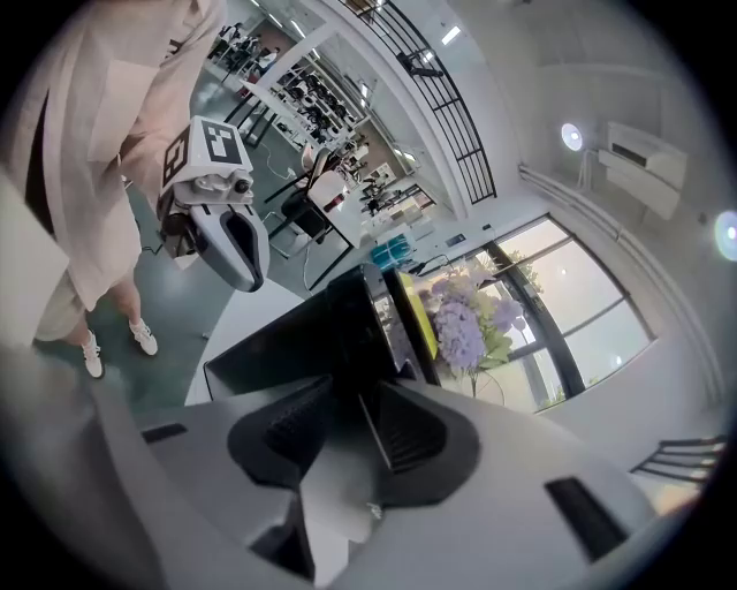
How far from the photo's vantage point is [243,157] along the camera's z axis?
0.164 metres

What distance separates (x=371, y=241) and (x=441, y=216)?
92.21 inches

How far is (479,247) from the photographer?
368.9cm

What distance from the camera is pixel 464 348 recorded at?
139 millimetres

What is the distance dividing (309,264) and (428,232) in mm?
3910

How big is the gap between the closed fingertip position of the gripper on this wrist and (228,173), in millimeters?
238

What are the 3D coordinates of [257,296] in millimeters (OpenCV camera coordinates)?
(-341, 14, 533)

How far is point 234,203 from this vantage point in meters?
0.170

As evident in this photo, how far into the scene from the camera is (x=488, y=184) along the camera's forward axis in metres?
3.538

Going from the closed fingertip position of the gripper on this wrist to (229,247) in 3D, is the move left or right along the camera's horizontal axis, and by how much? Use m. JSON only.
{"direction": "left", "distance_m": 0.120}

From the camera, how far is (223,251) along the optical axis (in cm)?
13.9

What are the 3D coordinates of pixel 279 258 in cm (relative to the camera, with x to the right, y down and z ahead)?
(-84.3, -35.5, 171.8)

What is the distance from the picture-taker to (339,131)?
10.631 ft

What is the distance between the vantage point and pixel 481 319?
0.167 meters

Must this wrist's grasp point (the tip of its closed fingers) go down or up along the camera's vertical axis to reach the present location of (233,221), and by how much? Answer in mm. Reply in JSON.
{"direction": "up", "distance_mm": 136}

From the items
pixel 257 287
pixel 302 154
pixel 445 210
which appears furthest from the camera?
pixel 445 210

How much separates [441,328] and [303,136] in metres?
5.872

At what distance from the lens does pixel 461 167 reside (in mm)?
3280

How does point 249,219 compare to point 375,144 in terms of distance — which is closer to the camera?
point 249,219

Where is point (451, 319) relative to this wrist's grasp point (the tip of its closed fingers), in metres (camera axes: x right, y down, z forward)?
(0.096, -0.027, 0.049)

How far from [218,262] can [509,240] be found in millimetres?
4972

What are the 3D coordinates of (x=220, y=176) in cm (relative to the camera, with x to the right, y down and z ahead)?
(-15.4, -12.8, 14.0)

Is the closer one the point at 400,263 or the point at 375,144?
the point at 400,263

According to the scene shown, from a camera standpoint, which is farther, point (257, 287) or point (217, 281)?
point (217, 281)

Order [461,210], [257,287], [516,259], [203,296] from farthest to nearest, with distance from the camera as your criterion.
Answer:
[461,210] > [516,259] > [203,296] > [257,287]

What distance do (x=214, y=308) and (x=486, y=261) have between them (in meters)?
4.627

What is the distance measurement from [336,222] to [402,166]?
6.341m
